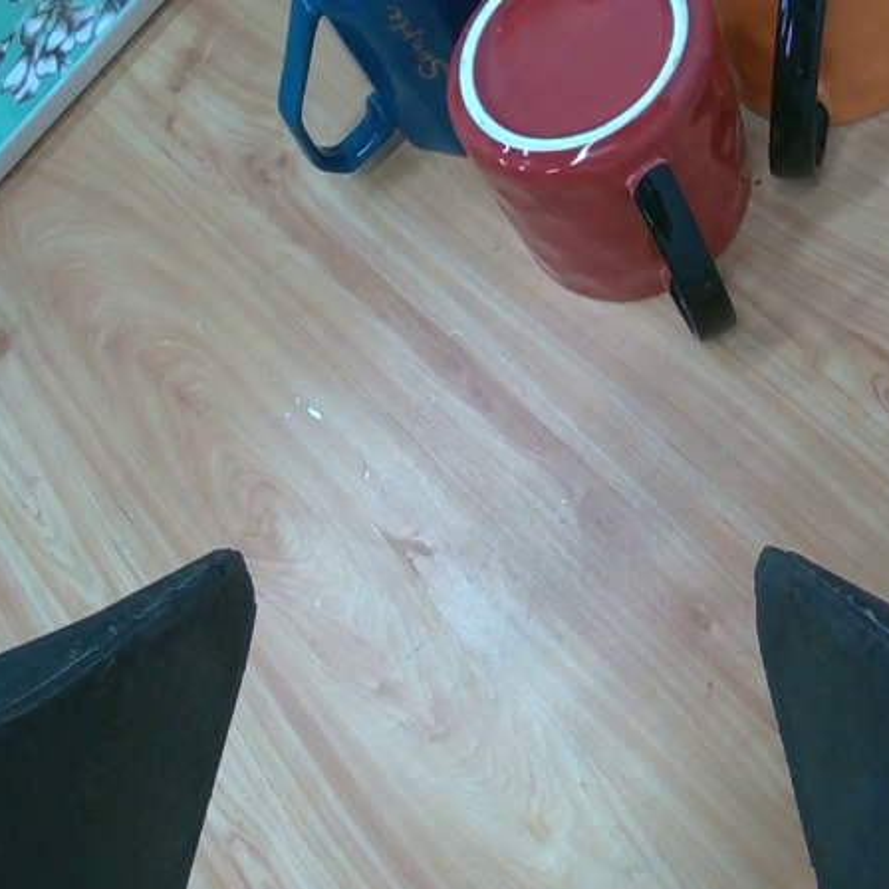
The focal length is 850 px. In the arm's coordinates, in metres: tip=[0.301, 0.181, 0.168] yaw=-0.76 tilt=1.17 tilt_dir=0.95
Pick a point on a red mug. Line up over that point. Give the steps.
Red mug: at (592, 88)
Going straight down, the gripper lands at: (633, 638)
Error right in the image ~ 0.012 m, ignoring height (the point only appears left of the landing spot because of the viewpoint)
Error up in the image ~ 0.148 m
Image right, in the arm's axes = (cos(yaw), sin(yaw)) = (cos(-0.76), sin(-0.76)) = (0.725, -0.689)
Image up, in the arm's axes = (-sin(yaw), cos(yaw)) = (0.689, 0.725)
Move = error right * image right + error up * image up = 0.012 * (0.725, -0.689) + 0.148 * (0.689, 0.725) = (0.111, 0.099) m
Goal = tip + move = (0.301, 0.181) + (0.111, 0.099) = (0.412, 0.280) m
Length of the move = sqrt(0.111**2 + 0.099**2) = 0.149 m
Already lined up (within 0.02 m)? 0.149 >= 0.02, so no
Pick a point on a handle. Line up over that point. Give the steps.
Handle: at (697, 286)
Going straight down, the gripper lands at: (633, 638)
Error right in the image ~ 0.034 m
Error up in the image ~ 0.100 m
Image right, in the arm's axes = (cos(yaw), sin(yaw)) = (cos(-0.76), sin(-0.76)) = (0.725, -0.689)
Image up, in the arm's axes = (-sin(yaw), cos(yaw)) = (0.689, 0.725)
Move = error right * image right + error up * image up = 0.034 * (0.725, -0.689) + 0.100 * (0.689, 0.725) = (0.094, 0.049) m
Goal = tip + move = (0.301, 0.181) + (0.094, 0.049) = (0.395, 0.230) m
Length of the move = sqrt(0.094**2 + 0.049**2) = 0.106 m
Already lined up (within 0.02 m)? 0.106 >= 0.02, so no
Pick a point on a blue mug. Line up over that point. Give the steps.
Blue mug: at (417, 44)
Going straight down, the gripper lands at: (633, 638)
Error right in the image ~ -0.053 m
Error up in the image ~ 0.199 m
Image right, in the arm's axes = (cos(yaw), sin(yaw)) = (cos(-0.76), sin(-0.76)) = (0.725, -0.689)
Image up, in the arm's axes = (-sin(yaw), cos(yaw)) = (0.689, 0.725)
Move = error right * image right + error up * image up = -0.053 * (0.725, -0.689) + 0.199 * (0.689, 0.725) = (0.099, 0.181) m
Goal = tip + move = (0.301, 0.181) + (0.099, 0.181) = (0.400, 0.362) m
Length of the move = sqrt(0.099**2 + 0.181**2) = 0.206 m
Already lined up (within 0.02 m)? 0.206 >= 0.02, so no
